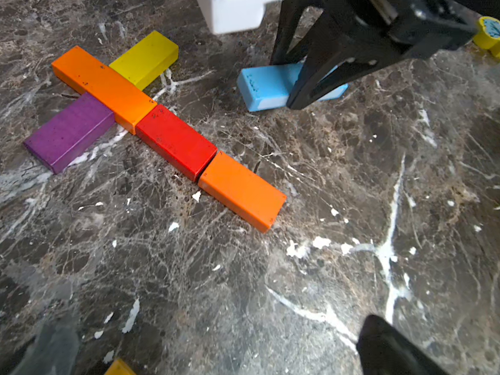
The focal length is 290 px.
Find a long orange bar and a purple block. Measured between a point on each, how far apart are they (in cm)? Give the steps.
Long orange bar: pixel (102, 86), depth ≈ 23.5 cm
Purple block: pixel (69, 132), depth ≈ 21.2 cm
Gap across the image ≈ 4.0 cm
Depth gap = 23.5 − 21.2 = 2.3 cm
Distance = √(gap across the image² + depth gap²) = √(4.0² + 2.3²) = 4.6 cm
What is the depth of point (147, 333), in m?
0.175
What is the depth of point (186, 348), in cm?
17.5
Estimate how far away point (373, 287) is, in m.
0.211
